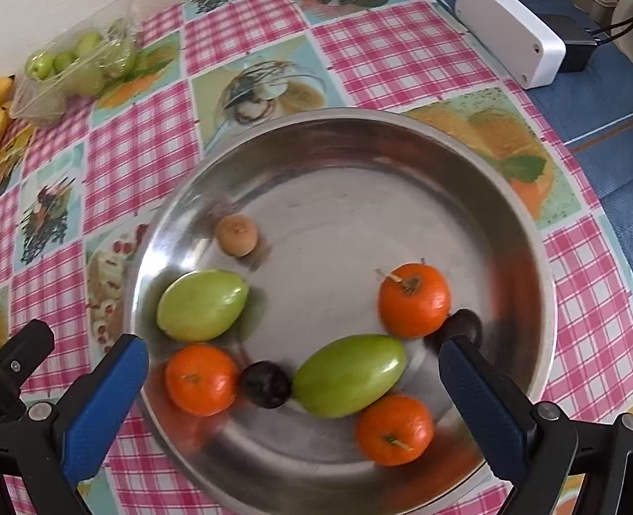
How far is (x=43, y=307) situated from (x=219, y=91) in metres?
0.25

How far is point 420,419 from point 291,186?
0.16m

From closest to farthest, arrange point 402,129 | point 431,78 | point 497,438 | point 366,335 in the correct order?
point 497,438 → point 366,335 → point 402,129 → point 431,78

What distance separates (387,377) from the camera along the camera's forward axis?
153mm

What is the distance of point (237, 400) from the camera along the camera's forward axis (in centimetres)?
18.6

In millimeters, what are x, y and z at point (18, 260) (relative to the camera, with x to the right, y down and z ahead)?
(-307, 8, 260)

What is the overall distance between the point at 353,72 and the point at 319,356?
213mm

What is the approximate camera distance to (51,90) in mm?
262

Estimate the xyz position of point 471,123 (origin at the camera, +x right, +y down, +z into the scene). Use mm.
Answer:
(111, -92, 214)

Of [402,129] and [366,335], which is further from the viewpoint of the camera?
[402,129]

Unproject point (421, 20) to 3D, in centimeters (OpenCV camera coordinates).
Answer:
(10.1, -21.5, 25.4)

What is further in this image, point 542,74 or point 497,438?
point 542,74

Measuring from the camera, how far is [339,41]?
0.853ft

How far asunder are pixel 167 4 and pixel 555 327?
1.747 ft

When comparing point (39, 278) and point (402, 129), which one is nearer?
point (402, 129)

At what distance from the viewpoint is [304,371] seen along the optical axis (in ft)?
0.53

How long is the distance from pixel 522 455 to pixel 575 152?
23.0cm

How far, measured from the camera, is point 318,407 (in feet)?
0.50

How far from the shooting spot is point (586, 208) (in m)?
0.18

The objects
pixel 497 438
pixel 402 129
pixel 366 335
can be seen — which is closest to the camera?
pixel 497 438

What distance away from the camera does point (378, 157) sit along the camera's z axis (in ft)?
0.68

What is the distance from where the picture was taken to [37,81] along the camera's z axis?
0.972 feet

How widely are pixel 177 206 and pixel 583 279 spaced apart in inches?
10.13
